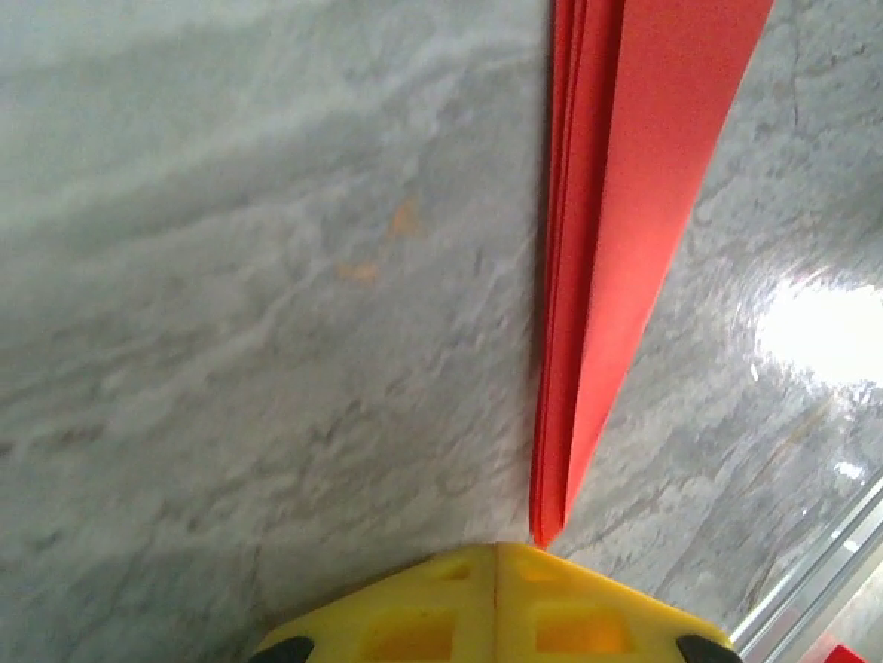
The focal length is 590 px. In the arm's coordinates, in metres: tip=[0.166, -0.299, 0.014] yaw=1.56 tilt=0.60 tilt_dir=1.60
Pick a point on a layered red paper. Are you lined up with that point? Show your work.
Layered red paper: at (645, 70)
Where the gripper would land if lowered straight down: (479, 564)
Offset right in the picture ≈ 0.024 m
Offset up in the picture ≈ 0.072 m
Picture right, in the arm's axes = (cos(yaw), sin(yaw)) = (cos(1.56), sin(1.56)) = (0.011, 1.000)
Picture up, in the arm's axes = (-sin(yaw), cos(yaw)) = (-1.000, 0.011)
Move = offset right × picture right + offset up × picture up = 0.024 × (0.011, 1.000) + 0.072 × (-1.000, 0.011) = (-0.072, 0.025) m
New position = tip + move = (0.166, -0.299) + (-0.072, 0.025) = (0.094, -0.274) m
Distance to move = √((-0.072)² + 0.025²) = 0.076 m
Lined up (within 0.02 m)? 0.076 ≥ 0.02, so no
